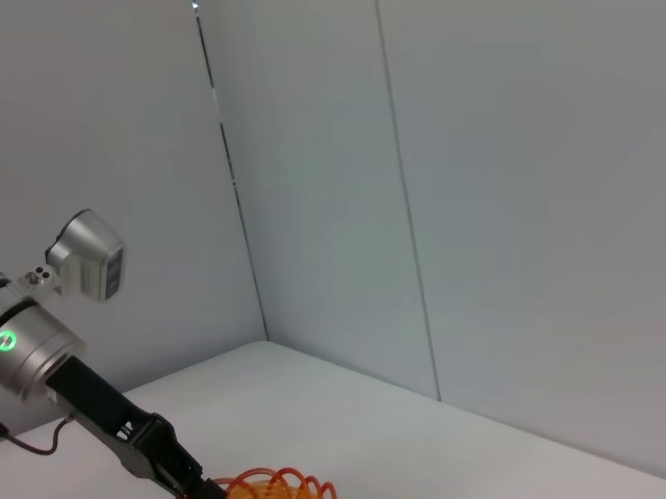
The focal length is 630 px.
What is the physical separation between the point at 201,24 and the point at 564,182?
60.8cm

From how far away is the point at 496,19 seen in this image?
47.5 centimetres

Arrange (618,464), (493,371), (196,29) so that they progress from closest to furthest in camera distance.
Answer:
(618,464) → (493,371) → (196,29)

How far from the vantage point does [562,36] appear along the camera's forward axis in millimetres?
436

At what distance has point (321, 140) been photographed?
703 mm

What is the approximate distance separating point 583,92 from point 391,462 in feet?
1.103

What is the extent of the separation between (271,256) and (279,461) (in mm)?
349

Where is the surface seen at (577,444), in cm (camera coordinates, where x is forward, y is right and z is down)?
(51.4, 19.2, 15.7)

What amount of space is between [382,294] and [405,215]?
0.106 meters

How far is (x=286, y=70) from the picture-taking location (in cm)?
72.8

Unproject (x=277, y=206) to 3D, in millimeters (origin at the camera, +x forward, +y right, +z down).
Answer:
(828, -82, -59)

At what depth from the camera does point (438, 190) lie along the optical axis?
569 millimetres

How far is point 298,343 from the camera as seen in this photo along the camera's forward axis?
875 millimetres

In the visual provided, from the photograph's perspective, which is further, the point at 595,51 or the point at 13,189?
the point at 13,189

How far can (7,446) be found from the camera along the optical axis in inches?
29.03

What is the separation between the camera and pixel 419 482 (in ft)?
1.676

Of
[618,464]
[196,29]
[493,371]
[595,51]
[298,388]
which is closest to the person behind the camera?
[595,51]

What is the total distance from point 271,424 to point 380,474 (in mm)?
167

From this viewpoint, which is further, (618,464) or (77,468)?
(77,468)

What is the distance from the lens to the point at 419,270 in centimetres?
61.8

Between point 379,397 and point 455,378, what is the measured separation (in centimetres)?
9.8

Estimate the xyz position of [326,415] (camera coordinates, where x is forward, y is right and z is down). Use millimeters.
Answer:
(660, -14, 172)

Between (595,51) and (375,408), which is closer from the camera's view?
(595,51)
